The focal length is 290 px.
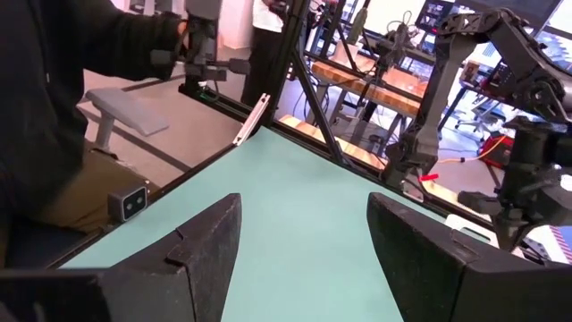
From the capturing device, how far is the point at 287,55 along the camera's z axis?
83.3cm

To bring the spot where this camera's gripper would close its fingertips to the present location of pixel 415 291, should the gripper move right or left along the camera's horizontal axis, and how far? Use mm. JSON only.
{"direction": "right", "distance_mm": 25}

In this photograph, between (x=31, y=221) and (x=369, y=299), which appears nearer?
(x=369, y=299)

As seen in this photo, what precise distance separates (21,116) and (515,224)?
89.3cm

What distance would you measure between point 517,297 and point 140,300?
0.060 meters

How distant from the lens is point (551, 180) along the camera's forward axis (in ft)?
1.383

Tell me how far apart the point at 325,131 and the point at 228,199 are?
0.713 meters

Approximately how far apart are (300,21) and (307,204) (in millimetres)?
501

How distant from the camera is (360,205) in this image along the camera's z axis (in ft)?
2.128

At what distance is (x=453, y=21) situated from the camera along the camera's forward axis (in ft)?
1.910

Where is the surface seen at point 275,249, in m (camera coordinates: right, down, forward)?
(-0.013, 0.142, 0.475)

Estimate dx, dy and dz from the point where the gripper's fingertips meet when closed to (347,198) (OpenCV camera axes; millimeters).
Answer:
(131, 64, 548)

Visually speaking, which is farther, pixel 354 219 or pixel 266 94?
pixel 266 94

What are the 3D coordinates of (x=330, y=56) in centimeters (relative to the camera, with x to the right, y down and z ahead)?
(47.6, -106.1, 299.8)

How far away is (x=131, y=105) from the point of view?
0.860 meters

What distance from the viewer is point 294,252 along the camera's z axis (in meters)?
0.481

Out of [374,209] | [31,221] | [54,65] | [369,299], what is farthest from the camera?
[31,221]

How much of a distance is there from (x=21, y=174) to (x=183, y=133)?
144.4cm

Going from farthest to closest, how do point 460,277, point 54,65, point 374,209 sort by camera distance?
point 54,65 > point 374,209 > point 460,277

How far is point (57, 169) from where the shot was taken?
71.0 centimetres

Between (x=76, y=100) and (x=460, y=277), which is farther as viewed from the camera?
(x=76, y=100)

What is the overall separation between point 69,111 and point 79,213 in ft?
0.877

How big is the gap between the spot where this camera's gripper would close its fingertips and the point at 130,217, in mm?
406

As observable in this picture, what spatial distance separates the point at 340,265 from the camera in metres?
0.487

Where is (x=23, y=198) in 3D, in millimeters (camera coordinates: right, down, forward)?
(-596, 85, 668)

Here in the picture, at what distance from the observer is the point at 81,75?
660 mm

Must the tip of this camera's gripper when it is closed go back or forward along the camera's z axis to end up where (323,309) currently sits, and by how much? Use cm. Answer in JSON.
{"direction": "forward", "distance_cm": 30.1}
